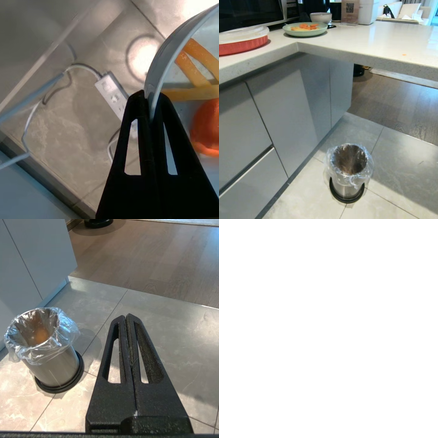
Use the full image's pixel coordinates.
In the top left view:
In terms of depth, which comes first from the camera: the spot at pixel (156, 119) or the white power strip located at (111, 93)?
Looks like the spot at pixel (156, 119).
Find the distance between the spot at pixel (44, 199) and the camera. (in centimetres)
Roughly 86.3 centimetres from the viewpoint.
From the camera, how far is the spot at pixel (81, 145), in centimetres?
86.7 centimetres or so.
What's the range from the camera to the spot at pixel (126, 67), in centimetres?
Around 72.7 centimetres.
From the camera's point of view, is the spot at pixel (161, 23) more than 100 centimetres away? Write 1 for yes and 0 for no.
0
